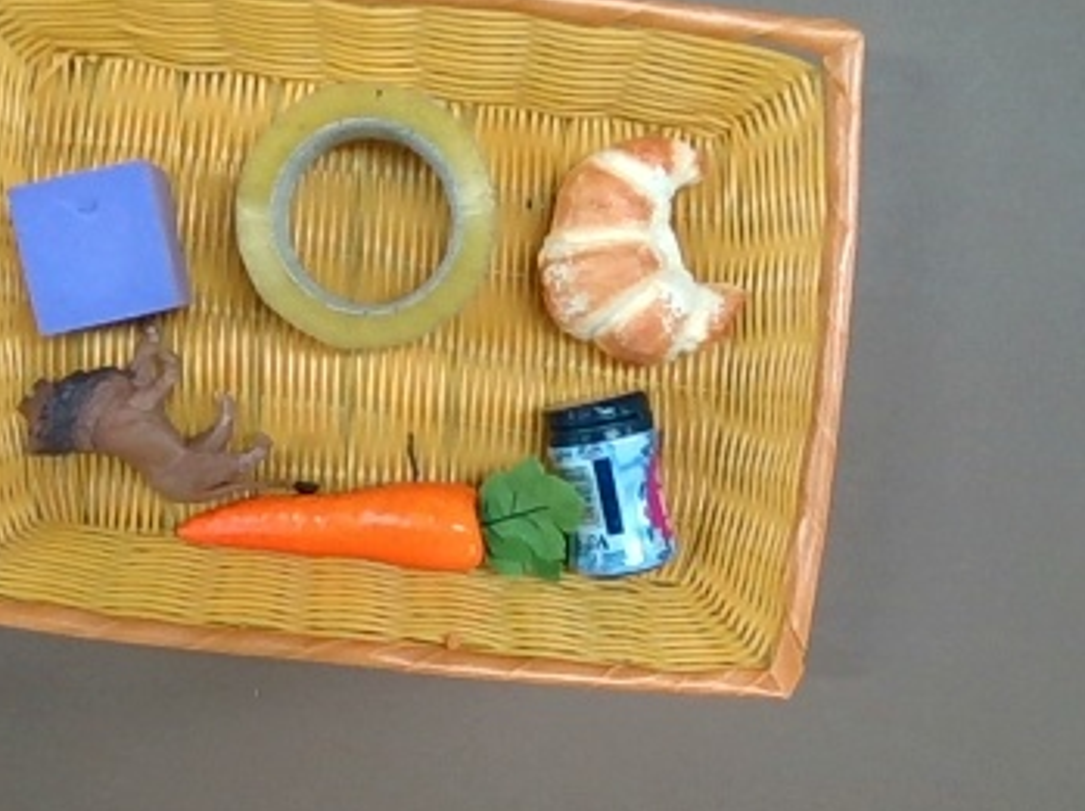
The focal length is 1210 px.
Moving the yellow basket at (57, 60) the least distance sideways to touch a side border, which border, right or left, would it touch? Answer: left
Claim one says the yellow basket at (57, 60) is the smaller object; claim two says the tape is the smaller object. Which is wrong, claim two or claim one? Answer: claim one
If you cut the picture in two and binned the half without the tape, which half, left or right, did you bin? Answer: right
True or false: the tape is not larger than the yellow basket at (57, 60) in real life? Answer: true
